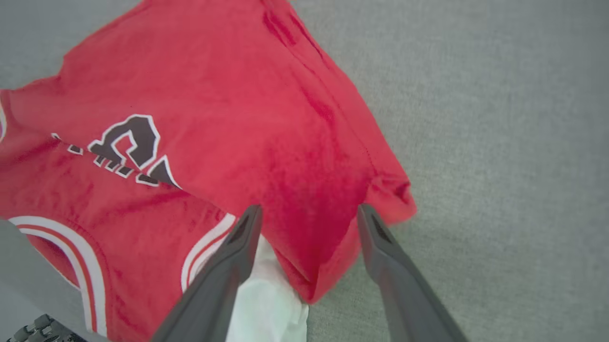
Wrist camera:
Prompt: distance camera the surface at (85,150)
[mm] Reply in plain English.
Response: 196 mm.

Prompt: i need the depth for the surface at (53,28)
[mm] Reply in plain English.
Response: Roughly 271 mm.

Prompt: How far into the scene is the surface at (524,271), counting from the camera? [mm] Reply in plain English.
Response: That's 137 mm.

